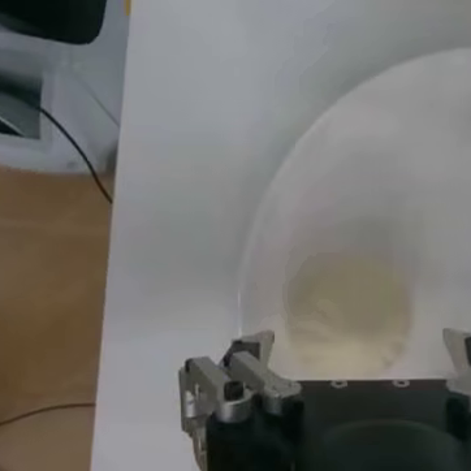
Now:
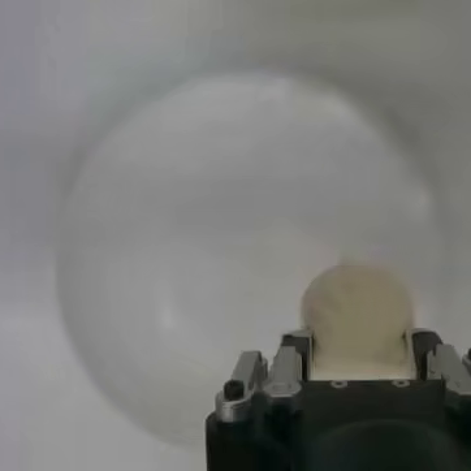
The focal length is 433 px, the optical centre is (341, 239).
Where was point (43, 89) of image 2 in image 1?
[218, 82]
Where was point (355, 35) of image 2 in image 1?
out of view
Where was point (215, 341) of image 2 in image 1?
hidden
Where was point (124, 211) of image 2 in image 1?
[315, 230]
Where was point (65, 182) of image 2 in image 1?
[243, 196]
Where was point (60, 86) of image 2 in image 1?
[237, 77]
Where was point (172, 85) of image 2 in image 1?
[369, 69]
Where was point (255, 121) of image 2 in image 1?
out of view
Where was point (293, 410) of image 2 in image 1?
on the gripper
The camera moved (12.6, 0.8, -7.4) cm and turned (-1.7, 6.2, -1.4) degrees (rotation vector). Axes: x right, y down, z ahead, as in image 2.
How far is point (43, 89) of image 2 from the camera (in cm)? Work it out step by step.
In image 1: (218, 82)
Lens distortion: small
Without the rotation = (218, 82) rotated by (1.7, -6.2, 1.4) degrees = (168, 57)
Parallax in x = 168 - 43 = 125 px
Pixels from centre = 168 - 341 = -173 px
Depth = (focal length * move right - pixels from centre * move ahead) / parallax = (433 * 12.6 - (-173) * (-7.4)) / 125 = (5455.8 - 1280.2) / 125 = 4175.6 / 125 = 33.4 cm
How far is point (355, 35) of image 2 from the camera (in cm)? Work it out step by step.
In image 1: out of view, so can't triangulate
Depth by eye ~ 37.0 cm
